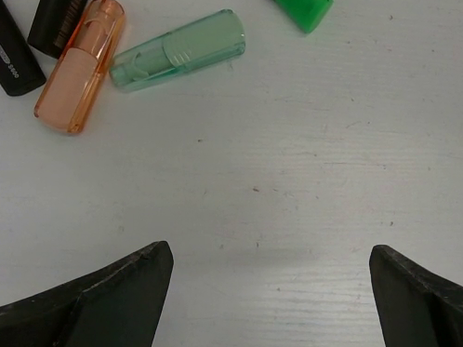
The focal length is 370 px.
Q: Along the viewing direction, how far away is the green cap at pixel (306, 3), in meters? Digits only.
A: 0.218
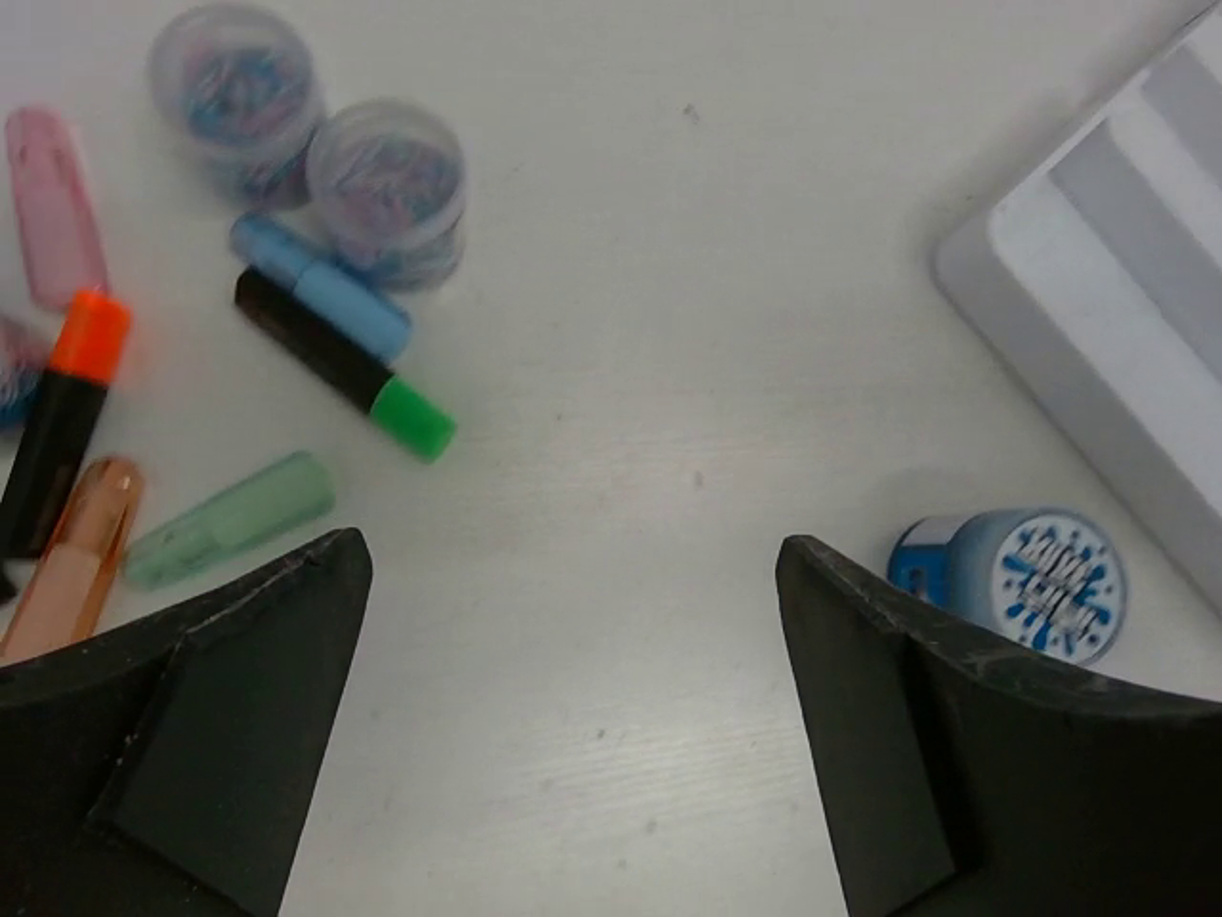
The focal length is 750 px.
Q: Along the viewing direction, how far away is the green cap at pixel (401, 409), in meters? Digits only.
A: 0.301
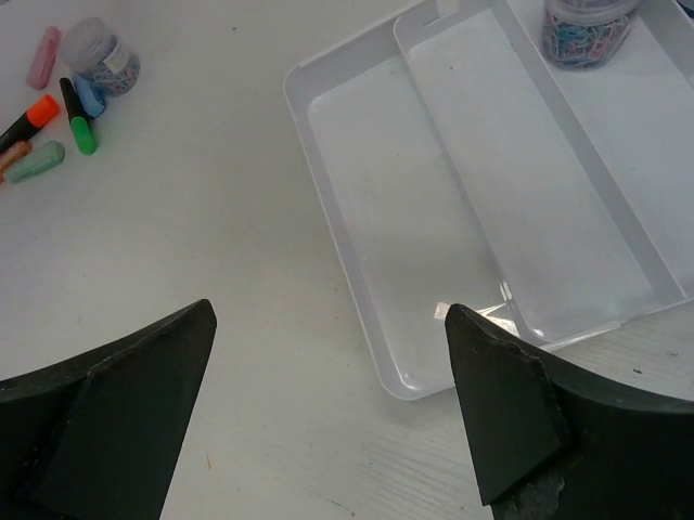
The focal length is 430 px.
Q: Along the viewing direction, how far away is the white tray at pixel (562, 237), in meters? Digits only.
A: 0.279
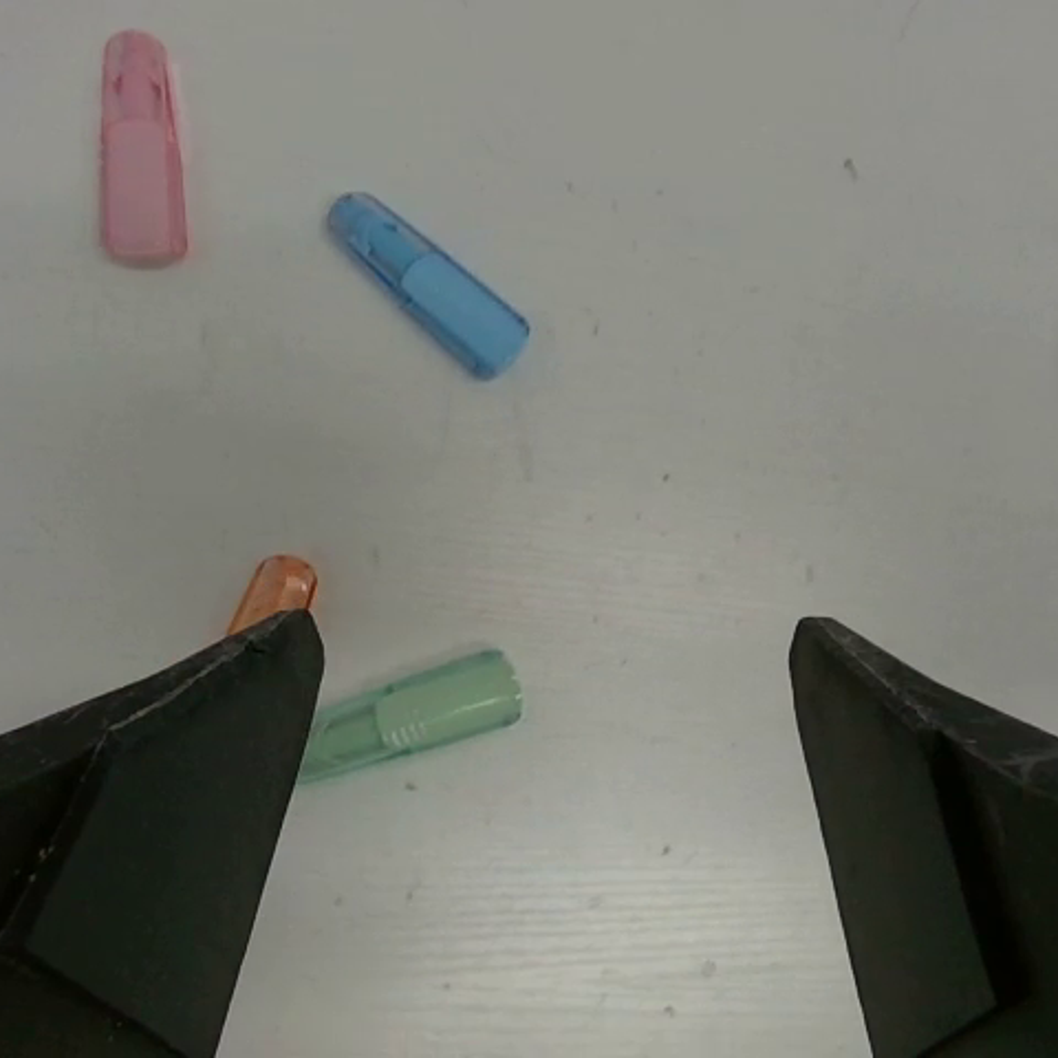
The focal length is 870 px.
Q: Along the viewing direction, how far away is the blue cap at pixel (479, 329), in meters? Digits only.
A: 0.311
